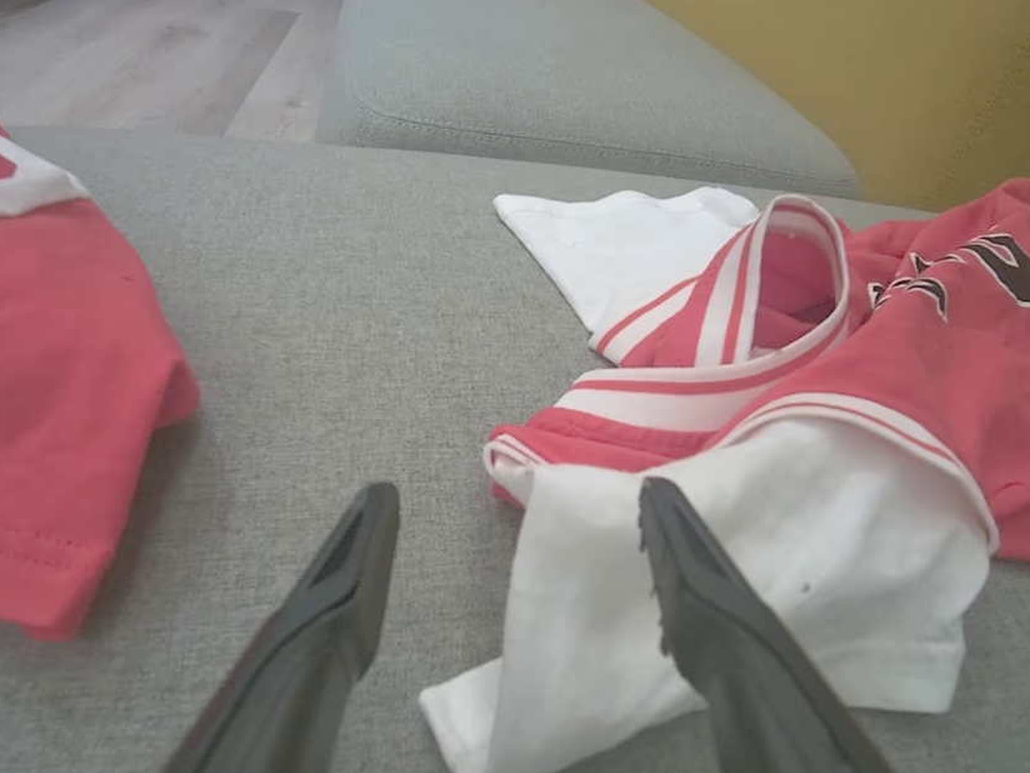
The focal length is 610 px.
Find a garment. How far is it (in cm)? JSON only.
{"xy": [911, 335], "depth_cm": 18.6}
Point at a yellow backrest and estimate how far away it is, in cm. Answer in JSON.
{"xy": [979, 76], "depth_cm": 55.3}
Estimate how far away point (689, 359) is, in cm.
18.5
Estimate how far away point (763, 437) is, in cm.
13.8
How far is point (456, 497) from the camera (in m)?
0.171
